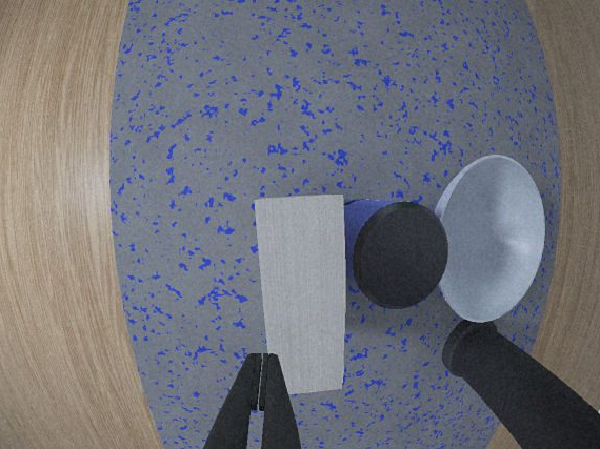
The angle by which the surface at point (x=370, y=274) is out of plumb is 90°.
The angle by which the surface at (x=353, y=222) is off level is 90°.
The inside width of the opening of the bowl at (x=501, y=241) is 16.3 cm.
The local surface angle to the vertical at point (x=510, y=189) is 29°.
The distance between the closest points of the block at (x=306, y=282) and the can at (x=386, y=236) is 0.9 cm.
